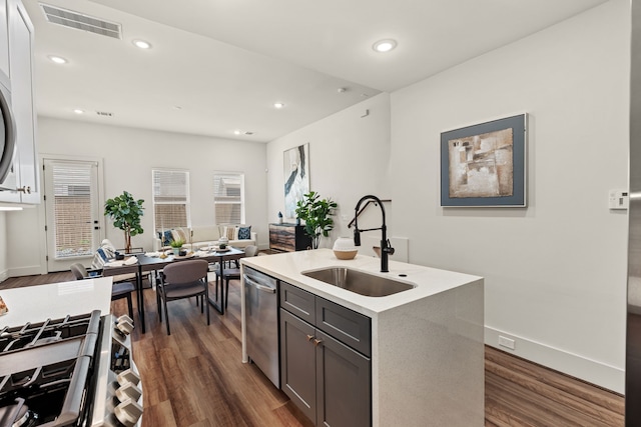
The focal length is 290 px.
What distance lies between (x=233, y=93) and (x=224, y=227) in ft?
12.3

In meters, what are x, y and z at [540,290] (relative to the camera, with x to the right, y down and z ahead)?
(1.86, 0.65, 2.45)

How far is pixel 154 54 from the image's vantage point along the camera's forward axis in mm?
3219

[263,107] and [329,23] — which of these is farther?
[263,107]

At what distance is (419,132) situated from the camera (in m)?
3.31

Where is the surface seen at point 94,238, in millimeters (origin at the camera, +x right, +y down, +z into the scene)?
(-4762, 528, 6098)

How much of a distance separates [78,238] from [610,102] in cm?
815

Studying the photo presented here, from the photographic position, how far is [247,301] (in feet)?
7.85

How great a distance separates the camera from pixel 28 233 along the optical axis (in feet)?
18.2

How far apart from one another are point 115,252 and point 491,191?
15.0ft

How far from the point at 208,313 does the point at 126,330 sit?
94.9 inches

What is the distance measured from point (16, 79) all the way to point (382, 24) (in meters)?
2.27

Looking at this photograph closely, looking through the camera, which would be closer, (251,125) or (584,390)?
(584,390)

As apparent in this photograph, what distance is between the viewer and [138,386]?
887mm

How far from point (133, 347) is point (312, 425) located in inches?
80.6

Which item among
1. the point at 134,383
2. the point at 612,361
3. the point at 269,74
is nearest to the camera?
the point at 134,383

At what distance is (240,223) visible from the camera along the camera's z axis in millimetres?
7953

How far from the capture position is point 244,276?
2.41 m

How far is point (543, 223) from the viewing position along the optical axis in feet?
7.91

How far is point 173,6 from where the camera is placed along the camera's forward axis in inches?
80.7

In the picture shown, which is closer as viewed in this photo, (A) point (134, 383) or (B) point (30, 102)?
(A) point (134, 383)

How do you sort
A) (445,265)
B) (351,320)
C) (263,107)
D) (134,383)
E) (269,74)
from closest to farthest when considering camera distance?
(134,383) < (351,320) < (445,265) < (269,74) < (263,107)

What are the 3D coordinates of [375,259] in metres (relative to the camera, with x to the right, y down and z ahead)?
(0.45, 0.38, 2.40)
